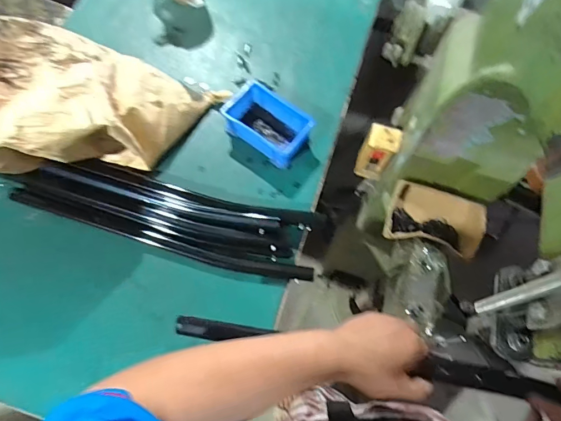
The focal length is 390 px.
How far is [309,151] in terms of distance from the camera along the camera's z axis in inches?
29.12

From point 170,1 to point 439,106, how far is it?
26.11 inches

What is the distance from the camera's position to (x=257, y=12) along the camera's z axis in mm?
895

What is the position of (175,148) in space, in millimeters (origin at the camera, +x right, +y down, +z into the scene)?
(-195, -115, 732)

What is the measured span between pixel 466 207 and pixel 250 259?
0.351 metres

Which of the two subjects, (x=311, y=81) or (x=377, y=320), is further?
(x=311, y=81)

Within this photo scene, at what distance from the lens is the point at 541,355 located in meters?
0.235

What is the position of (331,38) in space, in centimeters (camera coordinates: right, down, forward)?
(10.8, -35.9, 82.6)

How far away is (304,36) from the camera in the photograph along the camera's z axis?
84.2 cm

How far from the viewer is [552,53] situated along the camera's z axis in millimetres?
312

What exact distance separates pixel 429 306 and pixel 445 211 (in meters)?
0.168

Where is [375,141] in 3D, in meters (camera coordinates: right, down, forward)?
(0.163, -0.117, 0.670)

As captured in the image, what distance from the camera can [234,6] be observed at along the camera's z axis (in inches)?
34.97

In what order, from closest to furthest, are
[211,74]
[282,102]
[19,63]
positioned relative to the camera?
1. [19,63]
2. [282,102]
3. [211,74]

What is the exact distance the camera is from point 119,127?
591 mm

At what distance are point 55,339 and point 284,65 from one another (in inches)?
25.31

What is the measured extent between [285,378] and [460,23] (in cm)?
55.2

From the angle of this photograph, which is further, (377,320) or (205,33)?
(205,33)

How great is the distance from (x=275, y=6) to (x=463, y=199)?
2.024ft

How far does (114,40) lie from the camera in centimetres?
82.5

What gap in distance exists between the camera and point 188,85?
77.7 centimetres

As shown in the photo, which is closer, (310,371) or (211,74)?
(310,371)

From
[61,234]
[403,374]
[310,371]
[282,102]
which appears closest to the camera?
[310,371]
